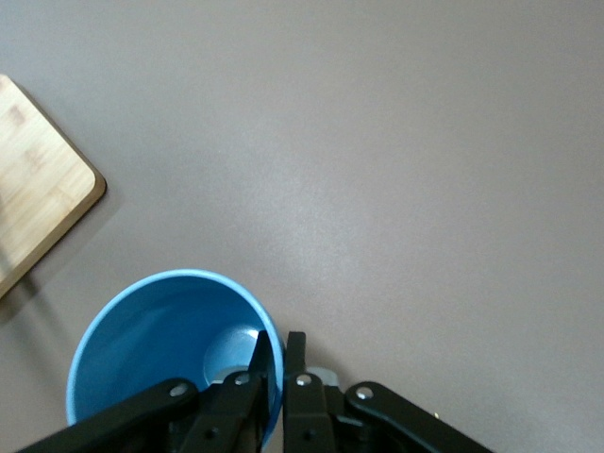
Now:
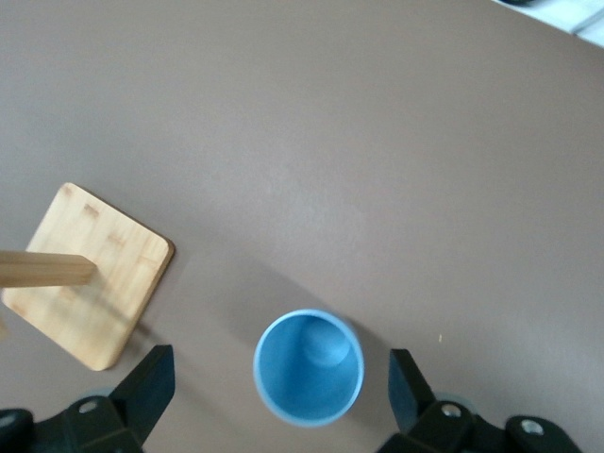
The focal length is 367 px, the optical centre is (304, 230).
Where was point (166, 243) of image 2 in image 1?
[94, 177]
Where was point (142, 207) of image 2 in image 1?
[84, 128]
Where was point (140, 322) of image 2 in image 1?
[29, 274]
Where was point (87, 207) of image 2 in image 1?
[14, 109]
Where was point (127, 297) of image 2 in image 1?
[21, 236]
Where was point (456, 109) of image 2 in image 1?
[535, 94]
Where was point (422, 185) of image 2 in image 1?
[462, 186]
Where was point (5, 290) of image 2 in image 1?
out of view
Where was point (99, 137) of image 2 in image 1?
[63, 32]
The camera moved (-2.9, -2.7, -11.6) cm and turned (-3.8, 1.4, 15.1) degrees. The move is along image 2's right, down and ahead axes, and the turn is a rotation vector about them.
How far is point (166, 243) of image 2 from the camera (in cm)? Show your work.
Match in image 1: (94, 177)
Lens distortion: small
Corrected for the turn = (94, 177) rotated by (3.8, -1.4, -15.1) degrees = (71, 210)
Shift in x = 71 - 166 = -95 px
Pixels from centre = 71 - 304 = -233 px
Depth = (focal length * move right - pixels from centre * move ahead) / shift = (367 * (-2.9) - (-233) * (-11.6)) / (-95) = (-1064.3 - 2702.8) / (-95) = -3767.1 / (-95) = 39.7 cm
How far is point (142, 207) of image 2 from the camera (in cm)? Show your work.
Match in image 1: (84, 128)
Lens distortion: small
Corrected for the turn = (84, 128) rotated by (3.8, -1.4, -15.1) degrees = (45, 164)
Shift in x = 45 - 142 = -97 px
Pixels from centre = 45 - 304 = -259 px
Depth = (focal length * move right - pixels from centre * move ahead) / shift = (367 * (-2.9) - (-259) * (-11.6)) / (-97) = (-1064.3 - 3004.4) / (-97) = -4068.7 / (-97) = 41.9 cm
